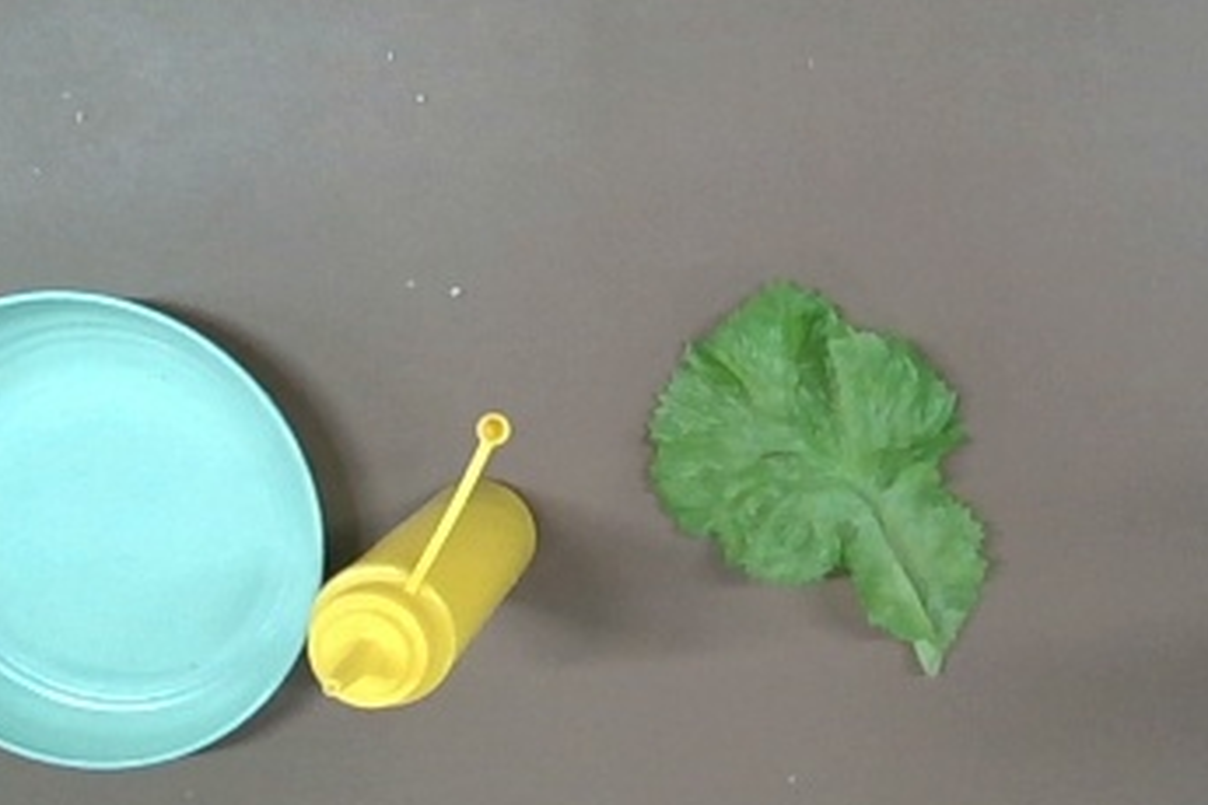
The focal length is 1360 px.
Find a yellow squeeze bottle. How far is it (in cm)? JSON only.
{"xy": [404, 610], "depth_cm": 41.3}
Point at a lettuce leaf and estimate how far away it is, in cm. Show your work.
Location: (803, 428)
Opposite edges: (675, 375), (983, 543)
Span in the image = sqrt((983 - 675)**2 + (543 - 375)**2) = 351 px
Real span ~ 14.2 cm
Distance = focal length * real span / span in the image = 1360 * 14.2 / 351 = 55.0 cm
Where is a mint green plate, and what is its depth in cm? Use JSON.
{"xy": [78, 498], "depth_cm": 56.1}
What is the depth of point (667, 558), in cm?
56.6
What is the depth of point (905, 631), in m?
0.550
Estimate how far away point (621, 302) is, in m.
0.547
